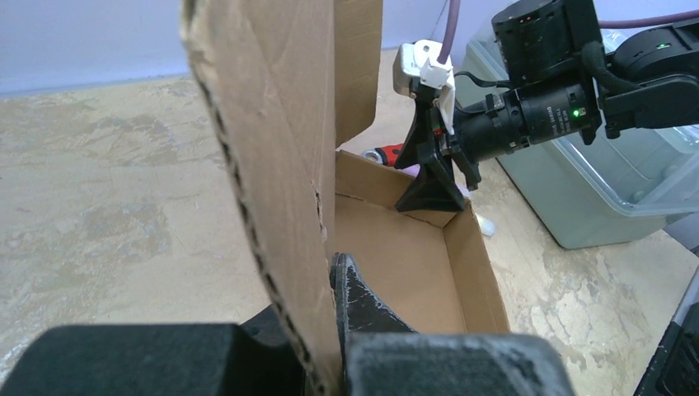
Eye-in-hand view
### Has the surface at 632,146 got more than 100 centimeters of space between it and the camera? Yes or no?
no

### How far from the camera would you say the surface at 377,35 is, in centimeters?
31.2 centimeters

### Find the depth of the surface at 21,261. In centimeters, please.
31.9 centimeters

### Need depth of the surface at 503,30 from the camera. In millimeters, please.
281 millimeters

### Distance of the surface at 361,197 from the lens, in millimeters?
468 millimeters

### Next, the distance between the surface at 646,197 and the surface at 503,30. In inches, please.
12.2 inches

